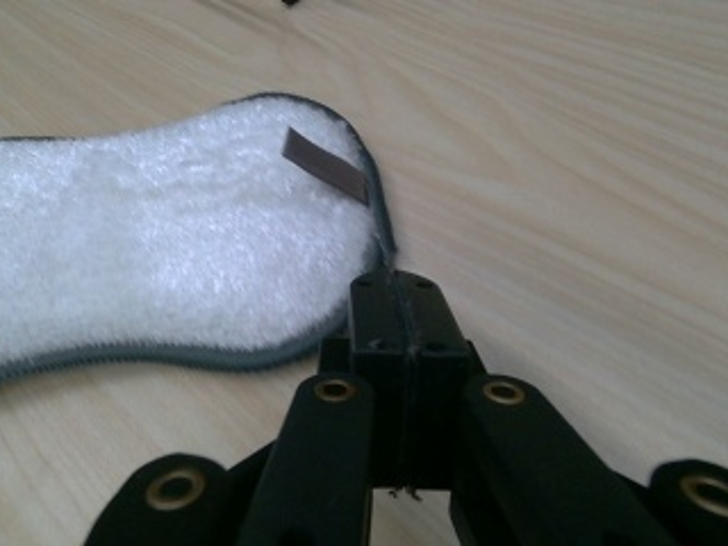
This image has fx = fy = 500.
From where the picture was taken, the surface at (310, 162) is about 15.8 cm away.
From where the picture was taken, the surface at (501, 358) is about 13.5 cm away.
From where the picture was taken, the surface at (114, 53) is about 21.5 cm away.
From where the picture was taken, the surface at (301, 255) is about 14.6 cm away.
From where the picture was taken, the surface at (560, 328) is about 13.8 cm away.
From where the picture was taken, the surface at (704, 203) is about 15.5 cm away.
